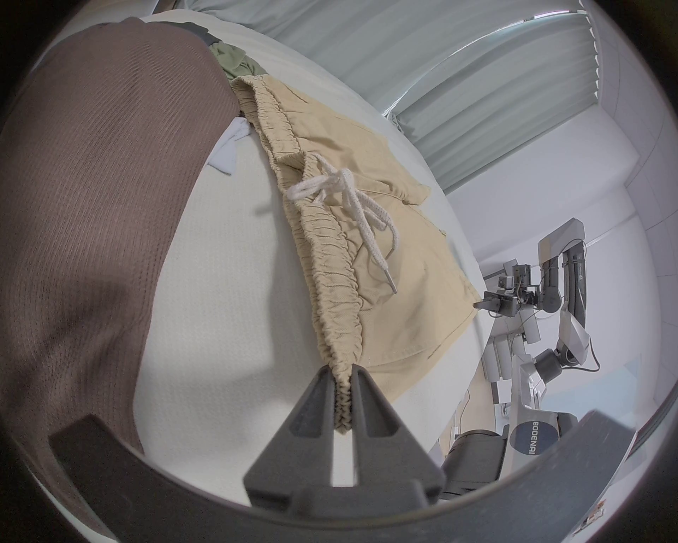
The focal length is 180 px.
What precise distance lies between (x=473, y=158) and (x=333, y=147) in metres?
2.089

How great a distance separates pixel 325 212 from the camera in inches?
4.78

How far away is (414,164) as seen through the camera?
72.5 cm

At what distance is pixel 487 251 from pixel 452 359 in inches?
89.36

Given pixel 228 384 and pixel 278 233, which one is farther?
pixel 278 233

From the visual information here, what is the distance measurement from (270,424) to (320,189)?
14.9 cm

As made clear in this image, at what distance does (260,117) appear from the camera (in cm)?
13.2

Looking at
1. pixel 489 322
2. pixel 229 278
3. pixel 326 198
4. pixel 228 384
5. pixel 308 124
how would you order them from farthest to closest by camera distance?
pixel 489 322
pixel 308 124
pixel 326 198
pixel 229 278
pixel 228 384

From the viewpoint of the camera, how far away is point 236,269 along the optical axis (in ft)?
0.327

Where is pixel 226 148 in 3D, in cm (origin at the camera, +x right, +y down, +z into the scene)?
(-8.8, -9.6, 11.1)

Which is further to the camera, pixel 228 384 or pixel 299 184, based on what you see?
pixel 299 184

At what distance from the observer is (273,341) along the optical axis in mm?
98

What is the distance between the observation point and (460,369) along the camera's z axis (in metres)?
0.259

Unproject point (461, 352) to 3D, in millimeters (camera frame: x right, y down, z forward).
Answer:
(229, 151, 286)

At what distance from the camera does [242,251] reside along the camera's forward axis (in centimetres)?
10.5

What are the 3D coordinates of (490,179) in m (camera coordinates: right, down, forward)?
(1.673, -1.026, 1.523)

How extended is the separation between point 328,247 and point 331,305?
3.6cm

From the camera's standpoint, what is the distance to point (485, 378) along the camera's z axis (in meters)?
1.774

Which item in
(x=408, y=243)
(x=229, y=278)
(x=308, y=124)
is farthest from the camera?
(x=408, y=243)

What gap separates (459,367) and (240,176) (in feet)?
1.312

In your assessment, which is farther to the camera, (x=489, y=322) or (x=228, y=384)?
(x=489, y=322)

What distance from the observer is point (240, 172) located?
4.84 inches

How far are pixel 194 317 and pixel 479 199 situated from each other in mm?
2451
